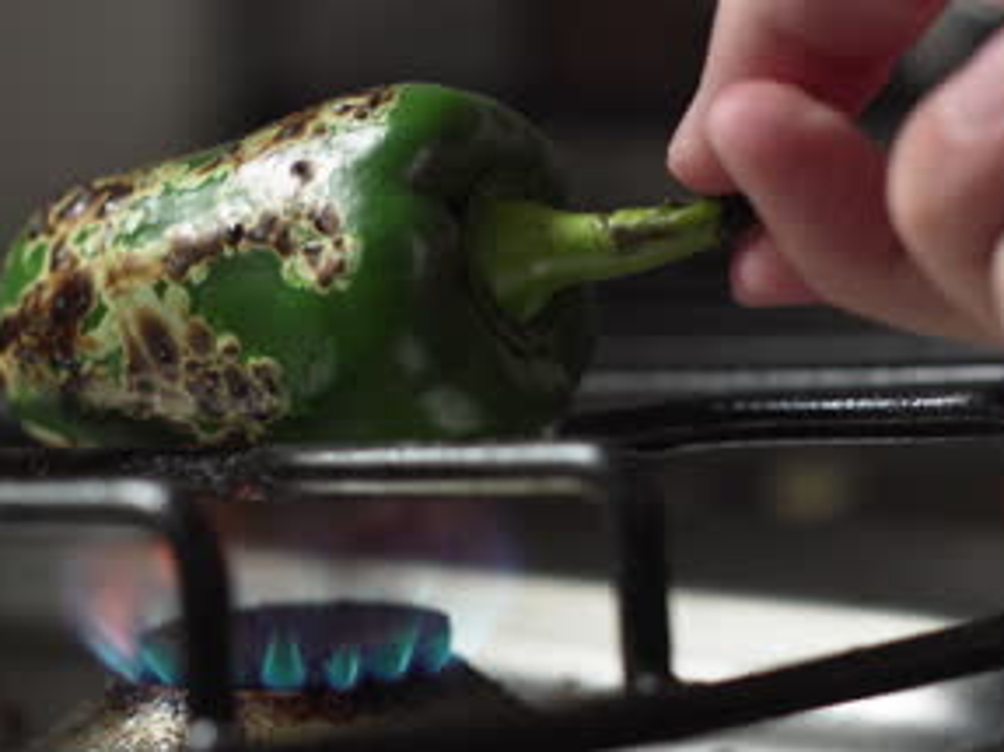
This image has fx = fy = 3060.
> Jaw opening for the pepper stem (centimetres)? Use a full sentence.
The breadth of the pepper stem is about 1.1 centimeters.
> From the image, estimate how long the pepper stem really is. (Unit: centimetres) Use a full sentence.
The real-world length of the pepper stem comes to approximately 4.8 centimeters.
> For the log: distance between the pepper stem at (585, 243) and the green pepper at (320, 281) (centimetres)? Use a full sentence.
Going straight from the pepper stem at (585, 243) to the green pepper at (320, 281) covers 4.6 centimeters.
